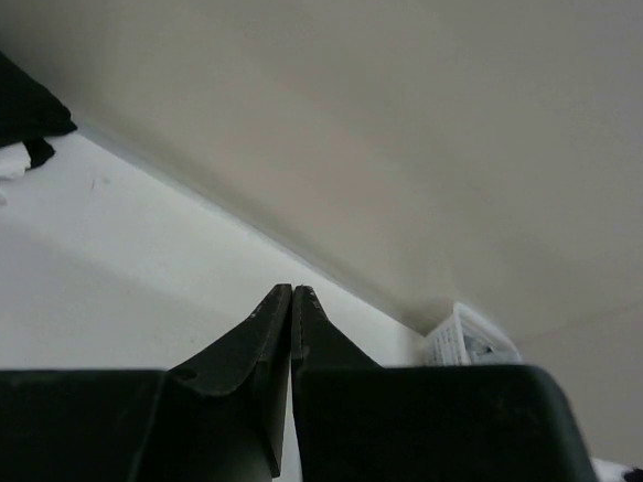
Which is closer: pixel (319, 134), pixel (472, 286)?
Comparing pixel (319, 134) and pixel (472, 286), the smaller distance from the camera belongs to pixel (319, 134).
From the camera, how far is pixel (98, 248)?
Pixel (98, 248) sits 46.7 centimeters from the camera.
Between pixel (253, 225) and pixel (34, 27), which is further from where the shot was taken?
Looking at pixel (34, 27) and pixel (253, 225), the one further back is pixel (253, 225).
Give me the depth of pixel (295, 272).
The camera's distance to pixel (295, 272) comes out to 68.8 centimeters.
